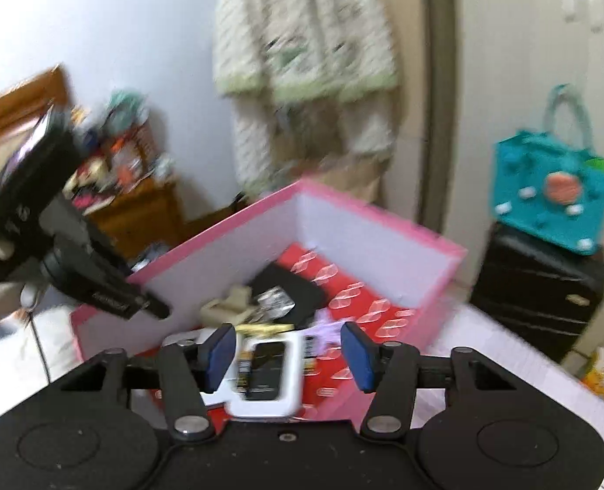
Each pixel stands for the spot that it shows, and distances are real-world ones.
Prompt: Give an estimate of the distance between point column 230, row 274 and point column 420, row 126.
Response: Measured in 3D, the distance from point column 230, row 274 to point column 420, row 126 is 96.6 centimetres.

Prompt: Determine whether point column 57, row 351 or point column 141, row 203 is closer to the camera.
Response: Out of point column 57, row 351 and point column 141, row 203, closest to the camera is point column 57, row 351.

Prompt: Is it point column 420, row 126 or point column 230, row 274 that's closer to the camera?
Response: Checking point column 420, row 126 against point column 230, row 274, the one with less depth is point column 230, row 274.

